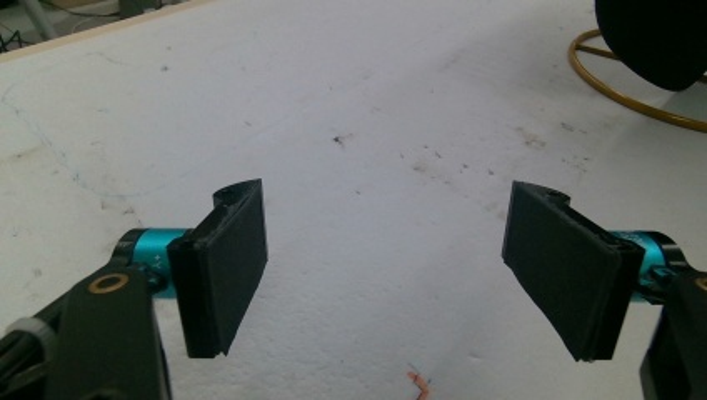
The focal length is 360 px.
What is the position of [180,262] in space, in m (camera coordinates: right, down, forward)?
(-0.034, 0.012, 0.071)

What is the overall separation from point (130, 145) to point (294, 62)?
0.141 metres

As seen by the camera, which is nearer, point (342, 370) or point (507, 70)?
point (342, 370)

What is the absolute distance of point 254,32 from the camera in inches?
13.23

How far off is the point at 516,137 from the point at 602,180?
5.5 centimetres

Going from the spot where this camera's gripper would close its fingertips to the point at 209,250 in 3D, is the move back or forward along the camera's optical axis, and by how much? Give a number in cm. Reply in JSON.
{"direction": "back", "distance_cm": 4.2}

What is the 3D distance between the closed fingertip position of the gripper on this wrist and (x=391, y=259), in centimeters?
5.5

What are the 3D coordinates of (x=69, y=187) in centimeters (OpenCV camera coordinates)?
(-15.0, -0.7, 18.9)

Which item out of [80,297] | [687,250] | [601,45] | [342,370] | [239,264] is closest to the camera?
[80,297]

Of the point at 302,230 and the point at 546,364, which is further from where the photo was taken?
the point at 302,230

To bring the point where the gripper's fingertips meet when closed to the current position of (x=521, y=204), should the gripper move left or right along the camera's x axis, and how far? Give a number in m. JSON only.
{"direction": "right", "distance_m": 0.038}

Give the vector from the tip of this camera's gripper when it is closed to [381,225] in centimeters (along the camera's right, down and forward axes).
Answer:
(0.4, 0.5, 6.4)

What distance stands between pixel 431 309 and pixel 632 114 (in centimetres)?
22.4

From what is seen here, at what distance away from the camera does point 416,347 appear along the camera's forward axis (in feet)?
0.449

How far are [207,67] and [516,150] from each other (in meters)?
0.237

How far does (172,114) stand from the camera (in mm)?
239

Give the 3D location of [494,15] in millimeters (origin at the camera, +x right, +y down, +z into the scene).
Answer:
(151, -199, 387)

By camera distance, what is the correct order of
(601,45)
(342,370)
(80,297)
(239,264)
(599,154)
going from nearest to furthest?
1. (80,297)
2. (239,264)
3. (342,370)
4. (599,154)
5. (601,45)

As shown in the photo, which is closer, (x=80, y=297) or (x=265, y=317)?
(x=80, y=297)

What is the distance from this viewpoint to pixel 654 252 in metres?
0.077

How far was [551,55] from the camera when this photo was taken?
12.52 inches

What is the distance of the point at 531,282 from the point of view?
9.5 cm

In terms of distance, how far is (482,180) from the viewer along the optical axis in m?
0.202

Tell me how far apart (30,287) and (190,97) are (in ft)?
0.501

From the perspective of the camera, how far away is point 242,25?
0.345 meters

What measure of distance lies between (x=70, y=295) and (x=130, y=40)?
331 millimetres

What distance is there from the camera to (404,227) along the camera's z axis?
17.7 centimetres
